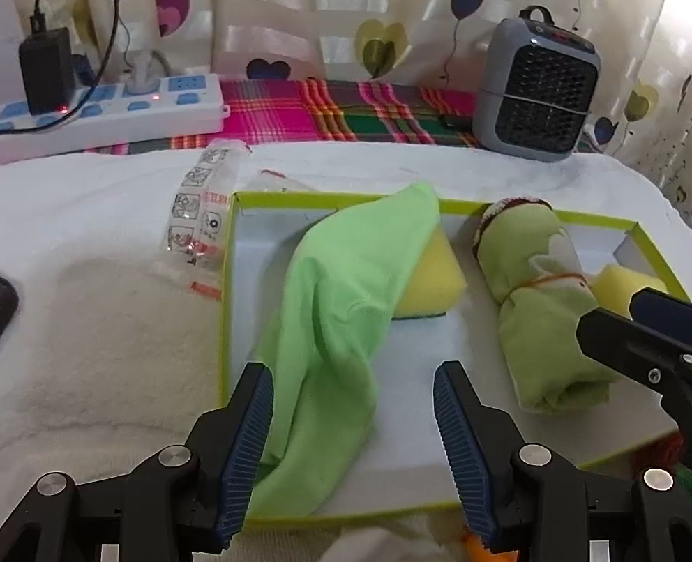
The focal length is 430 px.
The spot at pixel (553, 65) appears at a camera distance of 311 millimeters.
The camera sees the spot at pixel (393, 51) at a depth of 412 millimeters.
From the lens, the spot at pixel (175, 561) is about 52 millimeters away.
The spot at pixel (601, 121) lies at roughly 493 millimeters from the camera.
